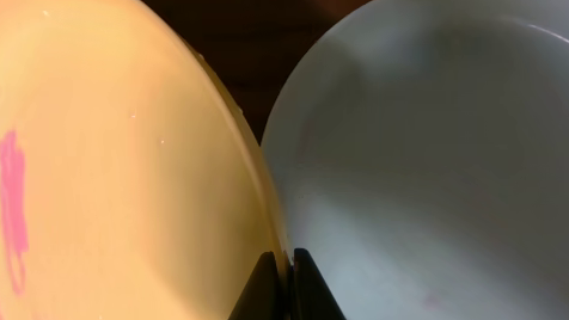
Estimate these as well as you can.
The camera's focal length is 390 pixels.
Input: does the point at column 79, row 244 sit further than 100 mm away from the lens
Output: Yes.
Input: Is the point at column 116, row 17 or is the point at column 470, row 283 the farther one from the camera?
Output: point at column 470, row 283
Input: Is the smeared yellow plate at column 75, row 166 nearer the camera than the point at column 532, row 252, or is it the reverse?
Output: smeared yellow plate at column 75, row 166
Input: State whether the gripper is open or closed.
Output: The gripper looks nearly closed, with its two black tips close together.
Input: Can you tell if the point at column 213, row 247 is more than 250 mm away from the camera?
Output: No.
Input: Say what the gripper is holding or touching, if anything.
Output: The gripper's tips are at the rim of the pale yellow-orange plate with a pink smear, and appear to be gripping it.
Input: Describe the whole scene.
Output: A pale yellow-orange dish with a pink smear fills the left side, and a plain bluish-grey dish fills the right. A dark brown background shows between them at the top, and the black tips of a gripper reach in from the bottom edge.
